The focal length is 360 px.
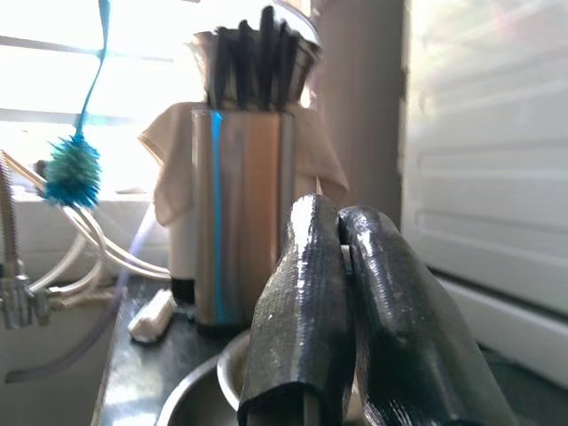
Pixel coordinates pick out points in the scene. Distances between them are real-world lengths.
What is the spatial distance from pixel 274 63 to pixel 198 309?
276 mm

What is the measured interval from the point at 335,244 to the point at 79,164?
41.0 centimetres

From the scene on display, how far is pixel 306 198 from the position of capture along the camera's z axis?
9.5cm

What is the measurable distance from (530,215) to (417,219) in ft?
0.518

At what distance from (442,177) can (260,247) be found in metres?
0.266

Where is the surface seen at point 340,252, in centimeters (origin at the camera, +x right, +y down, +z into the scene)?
(1.1, 0.9, 7.2)

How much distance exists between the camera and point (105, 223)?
0.528m

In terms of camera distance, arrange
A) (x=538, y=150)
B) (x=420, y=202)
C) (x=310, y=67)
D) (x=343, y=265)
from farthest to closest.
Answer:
(x=420, y=202)
(x=310, y=67)
(x=538, y=150)
(x=343, y=265)

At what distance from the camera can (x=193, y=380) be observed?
0.759 ft

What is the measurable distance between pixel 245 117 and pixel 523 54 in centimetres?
29.9

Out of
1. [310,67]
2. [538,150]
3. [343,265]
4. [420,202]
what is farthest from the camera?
[420,202]

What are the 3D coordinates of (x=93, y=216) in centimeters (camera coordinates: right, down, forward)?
(-28.2, 1.2, 52.7)

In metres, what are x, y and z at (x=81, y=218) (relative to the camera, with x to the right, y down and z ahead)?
(-0.263, 0.014, 0.462)

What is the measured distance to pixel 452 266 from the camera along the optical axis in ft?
1.487

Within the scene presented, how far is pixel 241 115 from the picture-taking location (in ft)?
1.191

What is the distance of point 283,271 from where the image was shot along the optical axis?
0.217 ft

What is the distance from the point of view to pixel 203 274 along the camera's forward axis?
0.381 meters

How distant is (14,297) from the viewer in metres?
0.369

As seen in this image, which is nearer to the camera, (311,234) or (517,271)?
(311,234)

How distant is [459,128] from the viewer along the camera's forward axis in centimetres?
44.7

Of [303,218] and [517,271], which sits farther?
[517,271]

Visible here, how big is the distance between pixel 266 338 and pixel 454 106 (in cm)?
47.8

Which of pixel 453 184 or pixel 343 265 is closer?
pixel 343 265
